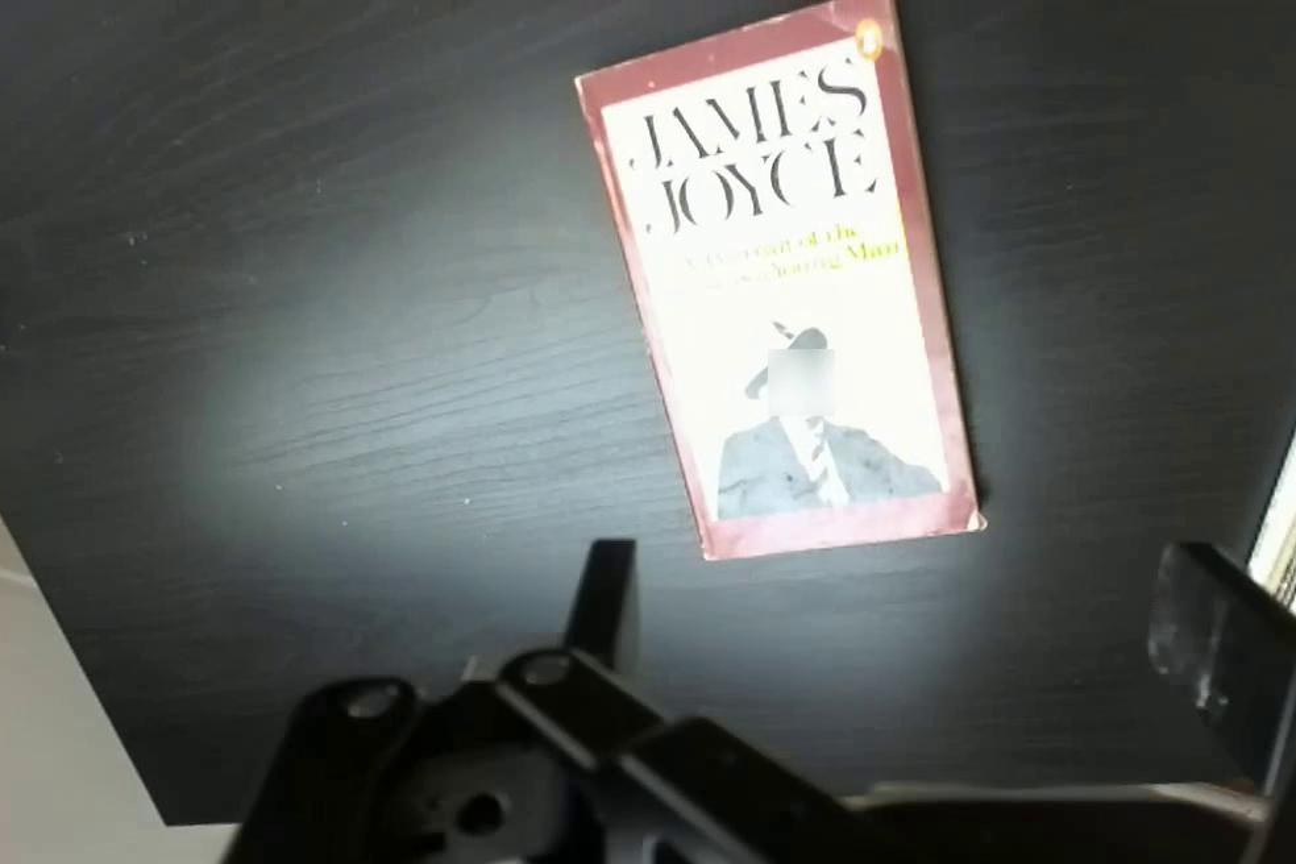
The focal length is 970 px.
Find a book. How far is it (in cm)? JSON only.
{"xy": [750, 123], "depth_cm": 32.4}
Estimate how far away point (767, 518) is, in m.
0.38
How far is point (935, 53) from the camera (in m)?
0.31
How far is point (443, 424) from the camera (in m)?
0.40
